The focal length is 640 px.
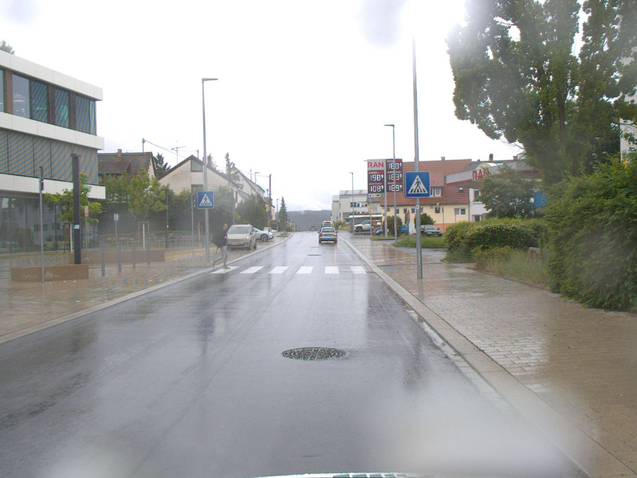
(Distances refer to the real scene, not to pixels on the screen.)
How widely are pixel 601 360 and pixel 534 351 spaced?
852 millimetres

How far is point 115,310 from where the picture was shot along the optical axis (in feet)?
41.1

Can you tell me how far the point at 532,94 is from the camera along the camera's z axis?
18960mm

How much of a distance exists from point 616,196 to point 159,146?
887 inches

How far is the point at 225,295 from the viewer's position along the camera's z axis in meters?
25.0

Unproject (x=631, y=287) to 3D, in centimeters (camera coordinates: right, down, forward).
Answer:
(518, 77, 1041)

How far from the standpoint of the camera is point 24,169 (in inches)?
1935

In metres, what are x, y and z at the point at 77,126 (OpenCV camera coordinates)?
(-20.46, -9.11, 55.68)

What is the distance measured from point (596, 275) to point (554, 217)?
256cm

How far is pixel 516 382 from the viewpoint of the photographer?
6.43 m

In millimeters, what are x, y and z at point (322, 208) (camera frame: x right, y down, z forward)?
(131, -881, 19662)

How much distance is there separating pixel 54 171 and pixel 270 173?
30.0 m

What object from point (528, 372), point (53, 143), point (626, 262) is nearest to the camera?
point (528, 372)

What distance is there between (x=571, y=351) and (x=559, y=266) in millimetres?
6626

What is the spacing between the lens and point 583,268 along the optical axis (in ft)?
39.8

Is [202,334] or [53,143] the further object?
[53,143]

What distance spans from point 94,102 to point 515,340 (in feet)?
184

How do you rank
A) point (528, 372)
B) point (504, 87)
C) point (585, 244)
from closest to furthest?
point (528, 372), point (585, 244), point (504, 87)

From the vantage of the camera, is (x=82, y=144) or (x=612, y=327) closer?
(x=612, y=327)

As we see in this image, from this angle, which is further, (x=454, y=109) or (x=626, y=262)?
(x=454, y=109)

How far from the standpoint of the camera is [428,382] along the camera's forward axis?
63.5ft

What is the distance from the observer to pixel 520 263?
1799 cm

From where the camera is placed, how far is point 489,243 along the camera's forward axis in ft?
85.0
